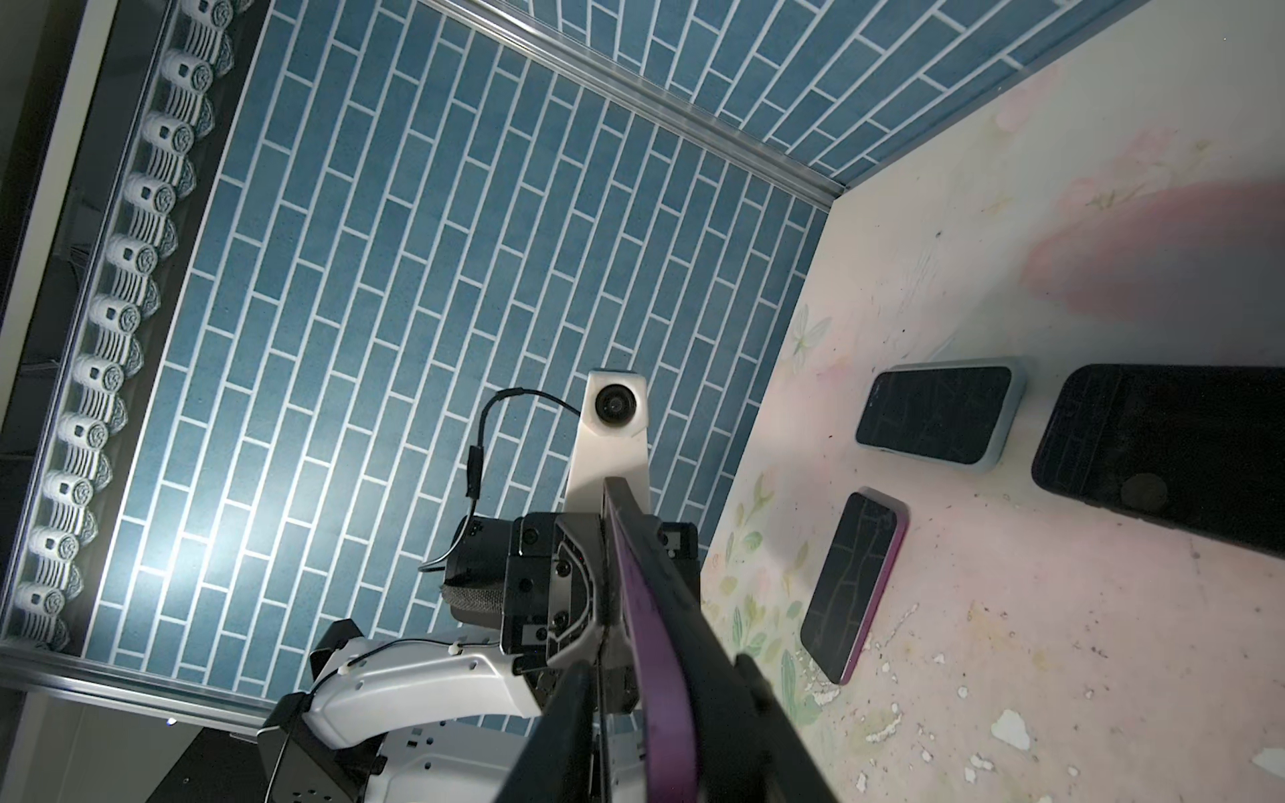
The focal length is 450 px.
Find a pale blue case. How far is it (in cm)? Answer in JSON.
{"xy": [939, 410], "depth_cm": 36.0}
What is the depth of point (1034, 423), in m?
0.30
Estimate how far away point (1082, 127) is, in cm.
33.4
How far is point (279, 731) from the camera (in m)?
0.31
